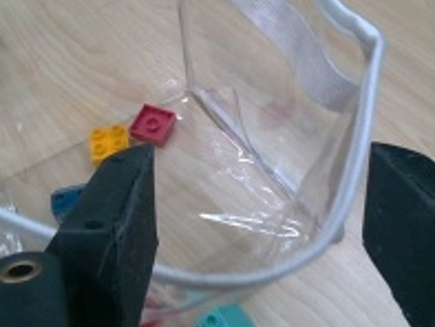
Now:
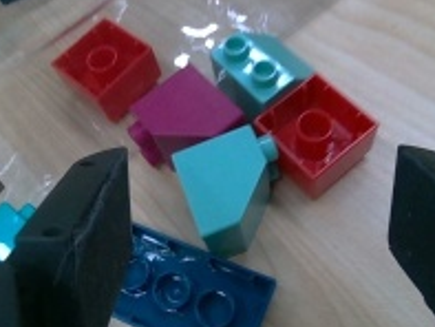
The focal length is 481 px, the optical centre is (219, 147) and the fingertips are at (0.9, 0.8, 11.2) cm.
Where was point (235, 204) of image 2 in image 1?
out of view
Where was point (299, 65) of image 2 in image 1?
out of view
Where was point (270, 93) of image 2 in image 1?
out of view
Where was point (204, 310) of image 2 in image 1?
out of view
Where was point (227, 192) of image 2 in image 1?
out of view
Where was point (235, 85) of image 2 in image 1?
out of view
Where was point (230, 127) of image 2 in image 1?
out of view
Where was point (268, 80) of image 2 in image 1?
out of view
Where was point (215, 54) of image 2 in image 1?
[199, 323]
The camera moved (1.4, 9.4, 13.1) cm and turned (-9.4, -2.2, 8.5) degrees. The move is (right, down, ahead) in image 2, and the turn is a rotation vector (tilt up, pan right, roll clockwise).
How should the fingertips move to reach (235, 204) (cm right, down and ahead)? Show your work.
Same point in image 1: out of view, so can't triangulate
Depth by eye: about 15.1 cm
Right of the camera = (x - centre x) * depth / focal length = (235 - 219) * 15.1 / 481 = 0.5 cm
Down from the camera = (y - centre y) * depth / focal length = (204 - 147) * 15.1 / 481 = 1.8 cm
From the fingertips = (right, down, depth) - fingertips = (0.5, 1.8, 15.1) - (0.9, 0.8, 11.2) = (-0.4, 1.0, 3.9) cm
If I closed now, would that point be between the fingertips? no
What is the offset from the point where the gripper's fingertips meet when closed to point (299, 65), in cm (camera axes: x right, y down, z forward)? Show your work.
Same point in image 1: out of view, so can't triangulate
Depth by eye: about 18.7 cm
Right of the camera = (x - centre x) * depth / focal length = (299 - 219) * 18.7 / 481 = 3.1 cm
Down from the camera = (y - centre y) * depth / focal length = (65 - 147) * 18.7 / 481 = -3.2 cm
From the fingertips = (right, down, depth) - fingertips = (3.1, -3.2, 18.7) - (0.9, 0.8, 11.2) = (2.2, -4.0, 7.5) cm
If I closed now, would that point be between the fingertips? no
